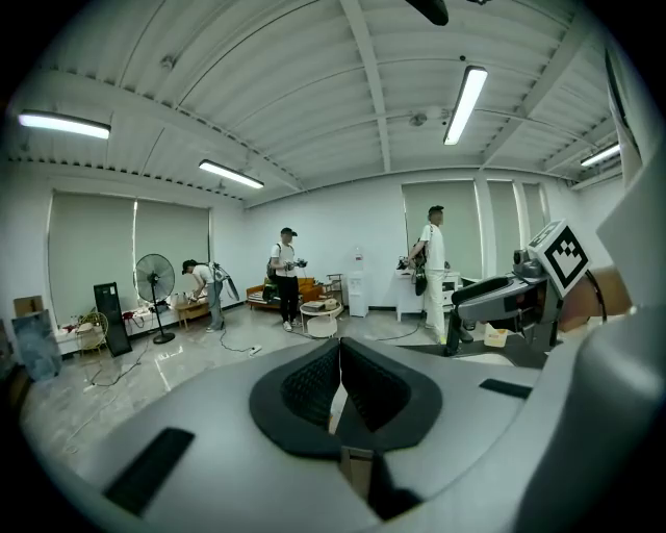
[INFO] z offset the surface at x=316, y=293 from the surface at x=329, y=300 (cm): 89
[INFO] z offset the surface at x=272, y=235 from the surface at x=326, y=151 (cm): 152
[INFO] z offset the surface at x=305, y=248 from the surface at x=347, y=160 (cm): 96
[INFO] real distance the surface at x=305, y=248 to the surface at x=329, y=300 (cm): 165
[INFO] the surface at x=206, y=178 distance from lens (cm): 230
